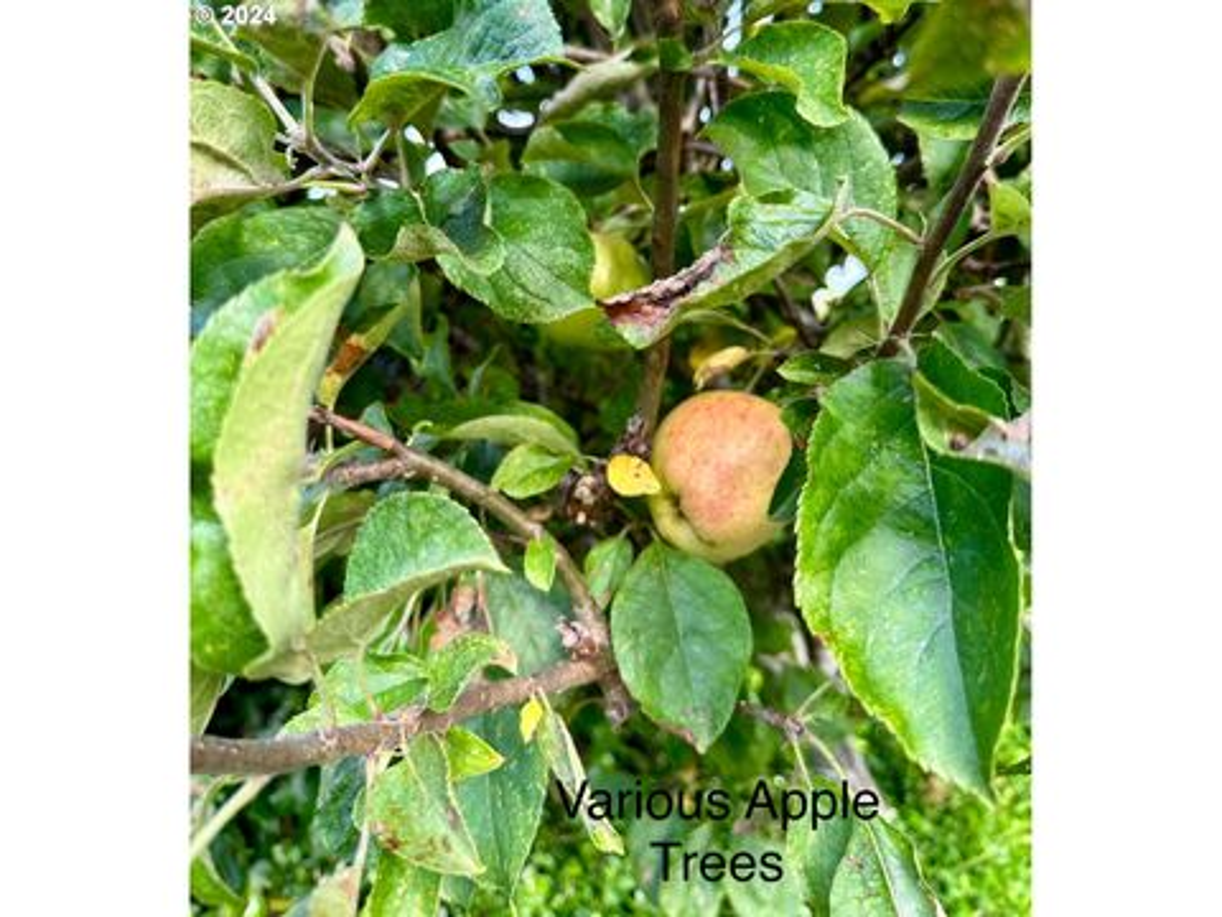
A gripper closing on the ripening apple at [719, 475] needs an opening of about 4.8 cm.
The span of the thin twig at [518, 523] from edge to edge is 0.8 cm.
As for the ripening apple at [719, 475] and the green leaf at [278, 452], the farther away is the ripening apple.
At its longest, the green leaf at [278, 452] measures roughly 11.3 cm.
